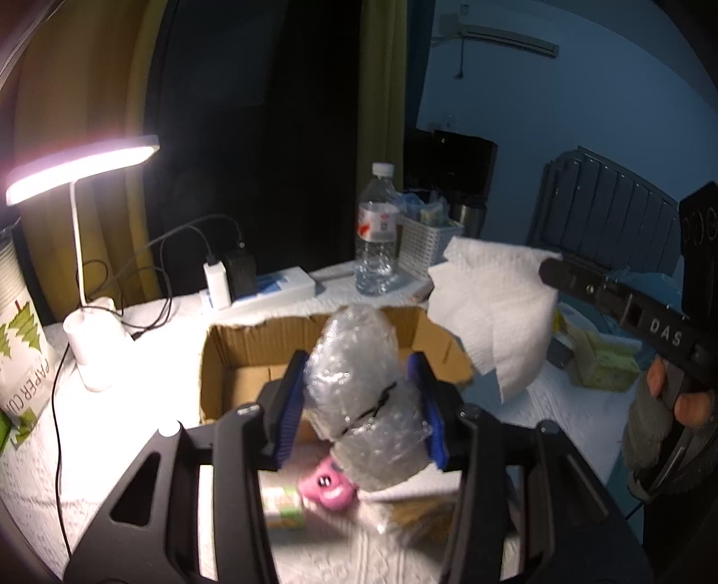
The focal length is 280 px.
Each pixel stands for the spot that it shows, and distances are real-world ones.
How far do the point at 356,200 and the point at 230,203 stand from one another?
0.485 meters

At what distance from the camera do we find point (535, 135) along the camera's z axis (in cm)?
148.0

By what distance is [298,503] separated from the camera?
0.148 meters

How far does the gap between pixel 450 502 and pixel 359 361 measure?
16.0 cm

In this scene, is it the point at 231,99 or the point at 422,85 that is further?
the point at 422,85

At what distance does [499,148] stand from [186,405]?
223.2 centimetres

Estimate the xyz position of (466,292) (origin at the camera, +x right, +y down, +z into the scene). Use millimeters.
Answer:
(83, 1, 198)

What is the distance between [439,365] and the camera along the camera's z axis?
0.309 metres

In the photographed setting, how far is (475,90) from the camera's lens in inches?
60.89

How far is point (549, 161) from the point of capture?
4.941ft

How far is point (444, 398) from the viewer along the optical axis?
8.5 cm

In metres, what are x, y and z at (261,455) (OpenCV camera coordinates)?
(-0.027, 0.047, 0.064)

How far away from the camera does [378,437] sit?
0.082m

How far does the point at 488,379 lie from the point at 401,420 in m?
0.302

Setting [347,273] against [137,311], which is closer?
[137,311]

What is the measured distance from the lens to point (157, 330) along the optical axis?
13.17 inches

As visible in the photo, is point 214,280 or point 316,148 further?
point 316,148

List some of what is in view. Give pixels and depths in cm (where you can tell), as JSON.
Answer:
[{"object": "towel", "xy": [497, 310], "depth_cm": 17.5}, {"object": "open cardboard box", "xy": [225, 354], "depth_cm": 28.7}, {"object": "small green carton", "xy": [281, 505], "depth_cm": 14.4}, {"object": "lit desk lamp", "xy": [80, 166]}, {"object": "pink soft toy", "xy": [329, 487], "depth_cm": 17.5}]
